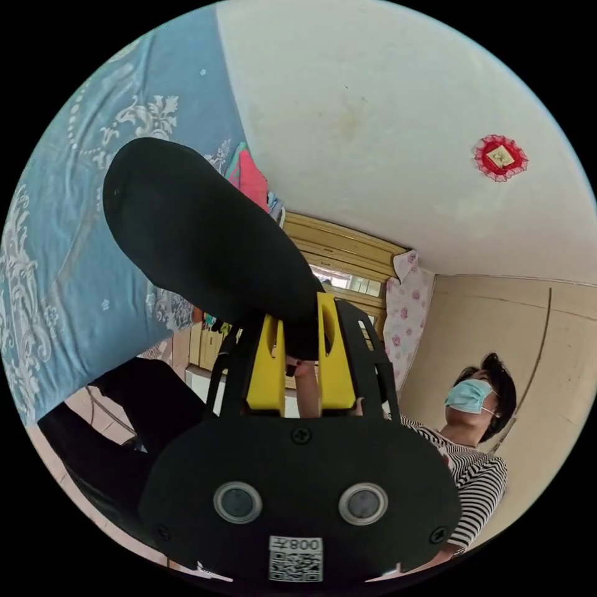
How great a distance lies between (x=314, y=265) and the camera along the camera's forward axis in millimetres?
1678

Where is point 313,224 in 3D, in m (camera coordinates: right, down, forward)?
(0.140, -0.769, 1.612)

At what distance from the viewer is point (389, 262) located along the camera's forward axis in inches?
68.74

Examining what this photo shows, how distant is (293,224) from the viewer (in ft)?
5.228

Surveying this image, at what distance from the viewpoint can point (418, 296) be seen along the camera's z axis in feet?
6.081

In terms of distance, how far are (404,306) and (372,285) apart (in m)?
0.485

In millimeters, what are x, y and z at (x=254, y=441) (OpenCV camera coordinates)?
(-14, 44, 44)

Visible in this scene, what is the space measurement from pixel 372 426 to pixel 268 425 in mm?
35

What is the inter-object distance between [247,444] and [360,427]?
38mm

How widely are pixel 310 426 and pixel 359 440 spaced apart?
1.7cm

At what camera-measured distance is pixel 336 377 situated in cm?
7.1

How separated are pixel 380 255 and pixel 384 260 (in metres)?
0.076

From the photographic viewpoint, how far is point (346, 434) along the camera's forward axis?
0.046 metres

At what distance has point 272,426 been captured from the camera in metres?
0.049

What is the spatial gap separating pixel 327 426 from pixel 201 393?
231.5 cm

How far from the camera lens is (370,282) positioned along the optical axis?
1775 mm

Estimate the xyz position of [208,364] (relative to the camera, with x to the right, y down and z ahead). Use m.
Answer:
(-0.998, 0.670, 1.689)

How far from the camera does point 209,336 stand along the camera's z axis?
165.1 centimetres
